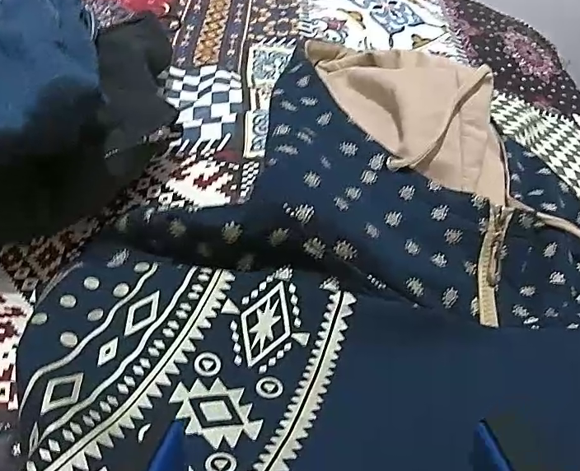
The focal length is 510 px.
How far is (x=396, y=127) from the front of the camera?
0.352 meters

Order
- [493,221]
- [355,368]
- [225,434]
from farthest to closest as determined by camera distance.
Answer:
[493,221], [355,368], [225,434]

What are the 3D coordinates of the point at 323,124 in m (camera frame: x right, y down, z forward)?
(0.022, -0.075, 0.336)

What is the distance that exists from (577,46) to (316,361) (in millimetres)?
1703

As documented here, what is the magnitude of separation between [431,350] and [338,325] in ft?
0.164

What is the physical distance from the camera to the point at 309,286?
0.257 metres

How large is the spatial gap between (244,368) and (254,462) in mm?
51

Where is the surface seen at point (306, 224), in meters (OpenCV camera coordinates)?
(0.008, -0.006, 0.256)

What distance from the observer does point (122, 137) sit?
0.951ft

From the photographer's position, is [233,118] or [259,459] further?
[233,118]

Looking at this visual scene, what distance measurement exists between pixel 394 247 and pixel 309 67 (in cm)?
18.0

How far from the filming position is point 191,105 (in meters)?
0.402

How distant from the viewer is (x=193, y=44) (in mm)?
493

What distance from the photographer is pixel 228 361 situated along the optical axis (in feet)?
0.738

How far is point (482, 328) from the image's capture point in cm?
26.8

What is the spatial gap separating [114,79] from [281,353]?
0.230 m

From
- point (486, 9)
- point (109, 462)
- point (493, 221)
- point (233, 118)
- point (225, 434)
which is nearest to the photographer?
point (109, 462)

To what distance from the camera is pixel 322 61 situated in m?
0.471

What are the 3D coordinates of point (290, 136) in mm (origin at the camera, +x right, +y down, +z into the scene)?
(0, -59, 298)

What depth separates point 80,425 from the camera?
0.570ft

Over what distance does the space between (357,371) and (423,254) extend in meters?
0.086

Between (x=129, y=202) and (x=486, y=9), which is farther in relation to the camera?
(x=486, y=9)

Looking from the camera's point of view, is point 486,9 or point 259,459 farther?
point 486,9
